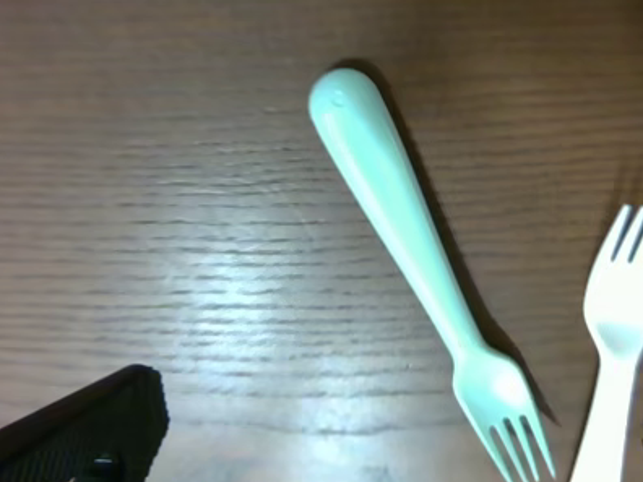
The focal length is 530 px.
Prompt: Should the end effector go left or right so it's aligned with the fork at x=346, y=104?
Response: Left

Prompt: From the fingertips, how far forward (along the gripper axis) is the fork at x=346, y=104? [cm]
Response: 8.9 centimetres

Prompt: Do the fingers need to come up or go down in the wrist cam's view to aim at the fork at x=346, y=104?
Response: Up

